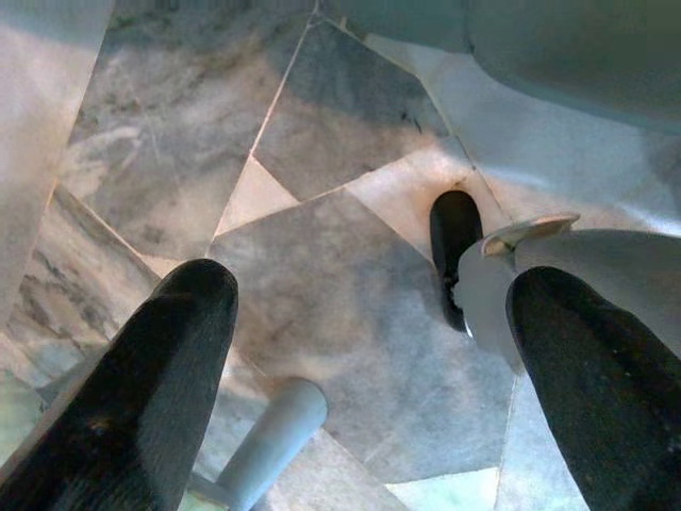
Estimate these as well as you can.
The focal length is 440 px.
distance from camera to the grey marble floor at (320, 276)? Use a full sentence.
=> The camera sees the grey marble floor at (320, 276) at a depth of 660 millimeters.
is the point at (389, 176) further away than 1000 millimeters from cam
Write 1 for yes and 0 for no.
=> 0
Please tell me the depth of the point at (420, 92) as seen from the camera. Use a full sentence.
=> The point at (420, 92) is at a depth of 591 millimeters.
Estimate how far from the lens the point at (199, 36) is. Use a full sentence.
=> The camera sees the point at (199, 36) at a depth of 645 millimeters.
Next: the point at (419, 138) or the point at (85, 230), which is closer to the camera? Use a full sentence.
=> Between the point at (85, 230) and the point at (419, 138), the nearer to the camera turns out to be the point at (419, 138).
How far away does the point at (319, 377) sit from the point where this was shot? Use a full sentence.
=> The point at (319, 377) sits 686 millimeters from the camera.
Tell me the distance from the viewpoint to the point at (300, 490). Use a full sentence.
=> Relative to the camera, the point at (300, 490) sits at a depth of 726 millimeters.
